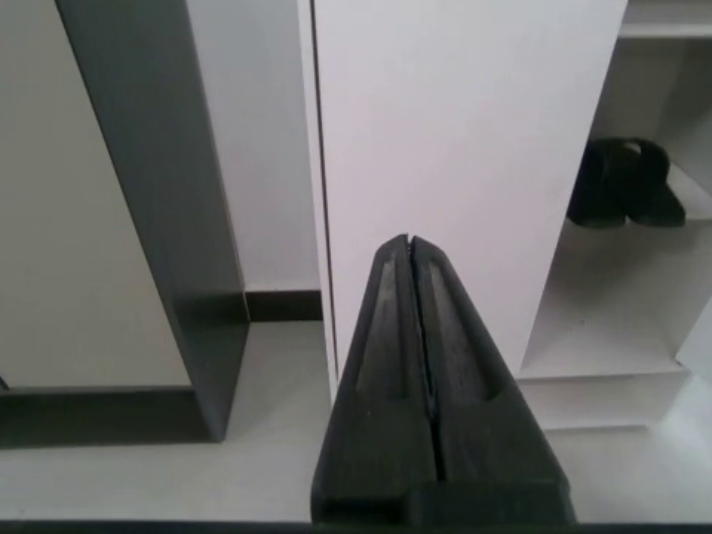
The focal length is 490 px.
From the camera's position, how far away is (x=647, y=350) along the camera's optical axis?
64.4 cm

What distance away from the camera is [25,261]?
0.490 metres

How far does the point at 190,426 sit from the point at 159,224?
0.314m

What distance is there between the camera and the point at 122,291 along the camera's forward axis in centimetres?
51.6

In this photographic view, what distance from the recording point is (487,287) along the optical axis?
0.528m

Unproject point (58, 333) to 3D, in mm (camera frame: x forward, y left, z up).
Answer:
(550, 331, -74)

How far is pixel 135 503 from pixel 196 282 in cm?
29.6

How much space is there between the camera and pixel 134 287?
51.2cm

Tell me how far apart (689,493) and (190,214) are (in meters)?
0.739

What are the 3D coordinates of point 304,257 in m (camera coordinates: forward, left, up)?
(0.807, 0.083, 0.016)

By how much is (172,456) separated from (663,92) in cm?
83.7

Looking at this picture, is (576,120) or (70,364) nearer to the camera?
(576,120)

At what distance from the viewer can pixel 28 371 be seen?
58.7 centimetres

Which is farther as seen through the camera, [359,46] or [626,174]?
[626,174]

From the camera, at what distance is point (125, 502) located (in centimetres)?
62.6

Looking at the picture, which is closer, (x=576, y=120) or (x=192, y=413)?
(x=576, y=120)

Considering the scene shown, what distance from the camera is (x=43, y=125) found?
0.408 metres

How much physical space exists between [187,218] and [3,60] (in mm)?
238

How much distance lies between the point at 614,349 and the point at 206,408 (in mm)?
554

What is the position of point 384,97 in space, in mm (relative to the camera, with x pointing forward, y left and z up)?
(399, -24, 139)

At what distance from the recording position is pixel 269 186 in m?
0.730
